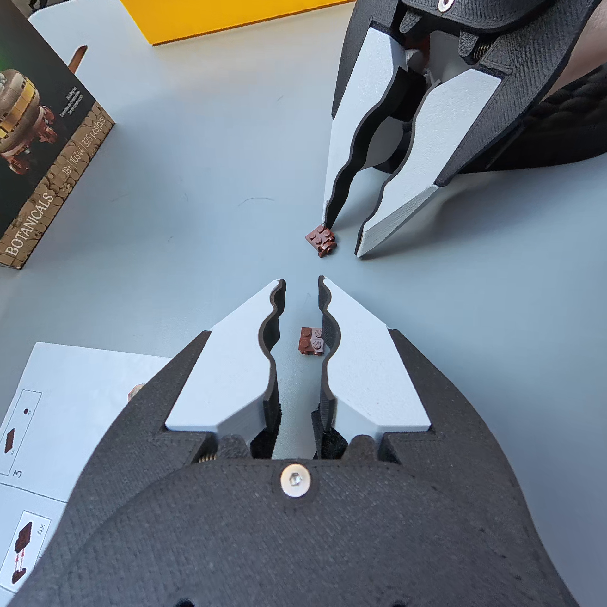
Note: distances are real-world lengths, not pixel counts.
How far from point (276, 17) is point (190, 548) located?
1.505ft

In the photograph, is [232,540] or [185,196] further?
[185,196]

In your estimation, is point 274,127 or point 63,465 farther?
point 274,127

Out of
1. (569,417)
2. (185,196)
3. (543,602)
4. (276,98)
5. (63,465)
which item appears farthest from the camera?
(276,98)

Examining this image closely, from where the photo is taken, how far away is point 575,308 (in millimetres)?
146

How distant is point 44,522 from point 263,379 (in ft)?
0.683

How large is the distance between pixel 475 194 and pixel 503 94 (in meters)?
0.093

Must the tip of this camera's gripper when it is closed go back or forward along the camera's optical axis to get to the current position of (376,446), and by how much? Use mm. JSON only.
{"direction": "back", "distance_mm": 93}

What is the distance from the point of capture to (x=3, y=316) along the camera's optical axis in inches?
8.85

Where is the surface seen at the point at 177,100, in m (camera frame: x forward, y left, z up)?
(0.284, 0.141, 0.226)

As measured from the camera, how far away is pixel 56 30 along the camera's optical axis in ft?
1.327

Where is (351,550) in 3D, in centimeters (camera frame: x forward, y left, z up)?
(4.2, -0.8, -4.0)

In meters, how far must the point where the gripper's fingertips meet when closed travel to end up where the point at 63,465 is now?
0.203

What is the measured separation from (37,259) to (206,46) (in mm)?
309

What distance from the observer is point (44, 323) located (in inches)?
8.42

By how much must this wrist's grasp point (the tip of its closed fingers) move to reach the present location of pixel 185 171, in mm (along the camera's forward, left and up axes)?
(91, 112, 112)

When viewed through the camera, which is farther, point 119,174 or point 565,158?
point 119,174

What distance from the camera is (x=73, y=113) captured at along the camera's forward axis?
0.823 feet

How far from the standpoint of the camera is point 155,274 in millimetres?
210

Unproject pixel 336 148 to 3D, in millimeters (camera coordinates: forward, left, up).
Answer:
(152, -20, 93)

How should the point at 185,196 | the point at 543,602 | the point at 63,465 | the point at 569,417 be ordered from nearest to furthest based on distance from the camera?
the point at 543,602
the point at 569,417
the point at 63,465
the point at 185,196

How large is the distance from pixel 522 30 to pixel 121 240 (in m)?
0.282

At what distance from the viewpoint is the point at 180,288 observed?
0.659ft

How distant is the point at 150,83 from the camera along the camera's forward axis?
30.5 cm

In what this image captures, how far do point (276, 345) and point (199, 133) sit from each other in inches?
9.24

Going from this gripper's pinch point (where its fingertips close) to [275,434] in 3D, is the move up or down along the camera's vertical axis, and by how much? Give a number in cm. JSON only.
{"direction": "down", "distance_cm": 9.3}

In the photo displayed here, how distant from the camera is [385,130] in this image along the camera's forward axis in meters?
0.159
